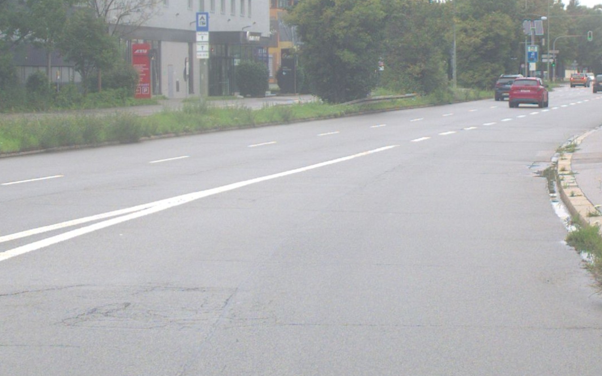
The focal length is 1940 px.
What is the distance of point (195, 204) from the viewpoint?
26022 mm

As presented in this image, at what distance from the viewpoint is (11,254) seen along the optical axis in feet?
60.2

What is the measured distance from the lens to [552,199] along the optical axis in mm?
28014

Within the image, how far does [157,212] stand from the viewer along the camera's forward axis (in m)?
24.6

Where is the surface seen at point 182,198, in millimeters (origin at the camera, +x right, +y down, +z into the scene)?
(-1648, 147, 27121)

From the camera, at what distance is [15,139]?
4136cm

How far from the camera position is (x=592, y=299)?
15.3 metres

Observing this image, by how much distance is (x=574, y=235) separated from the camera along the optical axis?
21616mm

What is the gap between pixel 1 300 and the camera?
1466cm

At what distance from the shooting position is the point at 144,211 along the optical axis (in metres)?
24.5
